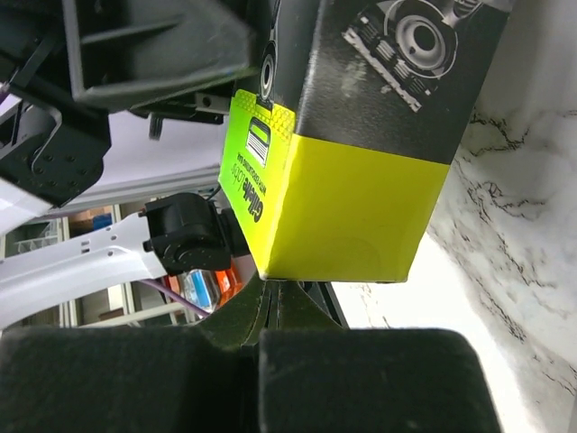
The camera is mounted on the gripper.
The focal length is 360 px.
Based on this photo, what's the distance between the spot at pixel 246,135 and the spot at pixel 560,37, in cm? 11.2 centimetres
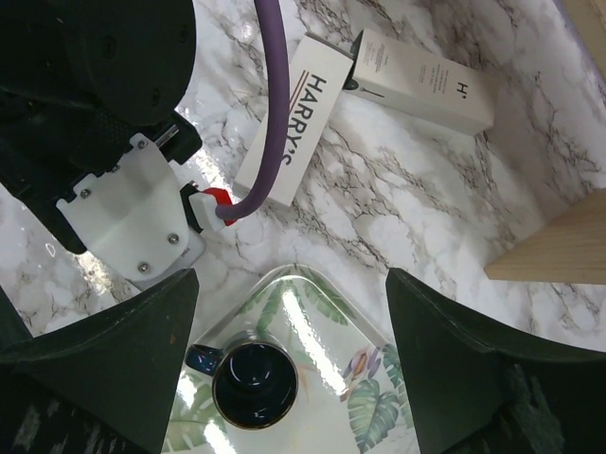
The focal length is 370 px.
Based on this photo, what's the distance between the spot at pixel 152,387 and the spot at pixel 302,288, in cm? 26.8 centimetres
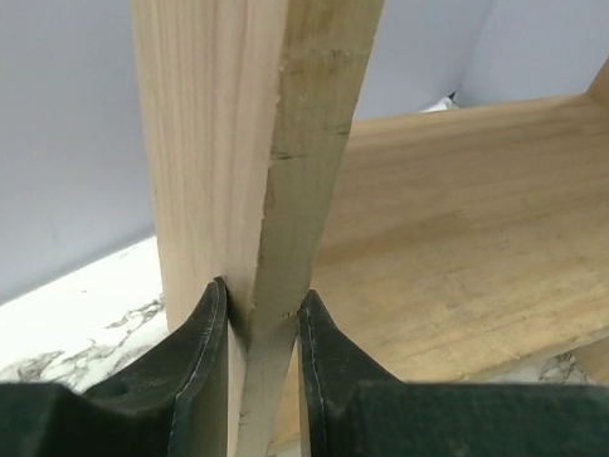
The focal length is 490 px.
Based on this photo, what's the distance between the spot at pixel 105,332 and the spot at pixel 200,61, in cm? 39.5 centimetres
